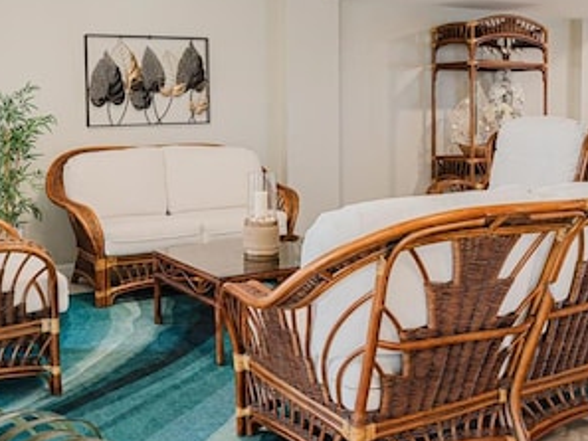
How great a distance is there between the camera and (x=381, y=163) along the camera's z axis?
685 cm

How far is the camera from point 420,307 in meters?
2.12

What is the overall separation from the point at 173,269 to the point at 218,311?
1.63 ft

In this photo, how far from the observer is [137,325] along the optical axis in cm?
418

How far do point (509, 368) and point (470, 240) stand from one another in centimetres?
62

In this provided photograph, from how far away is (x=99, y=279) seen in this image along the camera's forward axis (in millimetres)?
4578

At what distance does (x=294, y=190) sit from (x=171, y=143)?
1.04 meters

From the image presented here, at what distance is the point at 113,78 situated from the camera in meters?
5.40

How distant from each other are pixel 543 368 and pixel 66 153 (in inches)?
145

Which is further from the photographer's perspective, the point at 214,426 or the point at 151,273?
the point at 151,273

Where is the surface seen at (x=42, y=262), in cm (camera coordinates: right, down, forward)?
(-106, 17, 309)

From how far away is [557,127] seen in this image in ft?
14.7

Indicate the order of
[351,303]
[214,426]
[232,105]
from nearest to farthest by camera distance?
[351,303], [214,426], [232,105]

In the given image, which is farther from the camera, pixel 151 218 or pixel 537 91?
pixel 537 91

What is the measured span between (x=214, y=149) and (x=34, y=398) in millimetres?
2838

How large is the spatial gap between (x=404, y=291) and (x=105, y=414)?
1487 millimetres

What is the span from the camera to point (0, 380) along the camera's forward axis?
3315 millimetres

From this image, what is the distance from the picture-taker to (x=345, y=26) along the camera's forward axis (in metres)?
6.46

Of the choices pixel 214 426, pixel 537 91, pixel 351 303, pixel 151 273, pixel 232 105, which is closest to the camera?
pixel 351 303

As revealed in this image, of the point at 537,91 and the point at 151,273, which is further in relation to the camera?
the point at 537,91

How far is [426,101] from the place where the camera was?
7.09m

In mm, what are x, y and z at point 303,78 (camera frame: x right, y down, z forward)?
(80, -1189, 6069)

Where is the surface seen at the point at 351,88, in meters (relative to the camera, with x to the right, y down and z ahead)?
(0.51, -1.19, 6.57)
